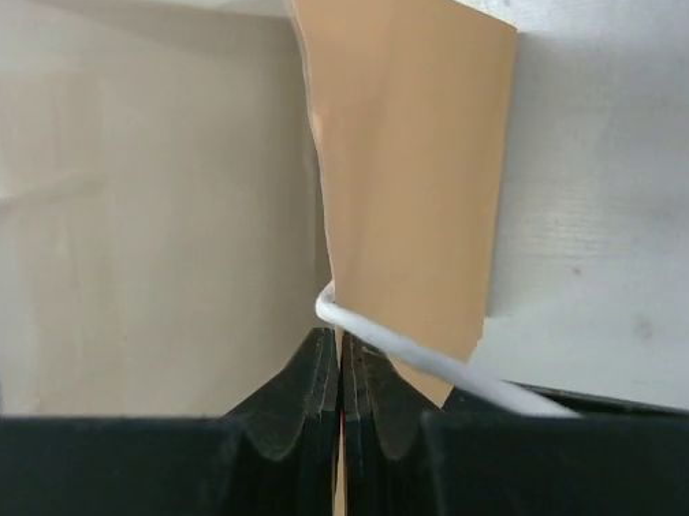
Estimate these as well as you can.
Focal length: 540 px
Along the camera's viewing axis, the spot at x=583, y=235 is 14 inches out.
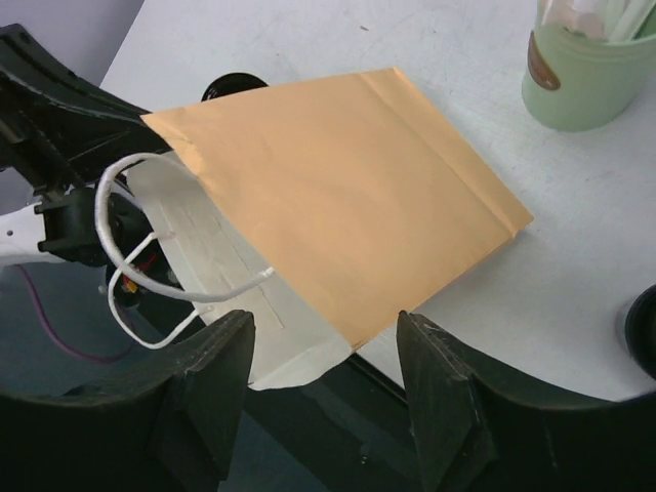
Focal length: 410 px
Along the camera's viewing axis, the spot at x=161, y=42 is 25 inches out.
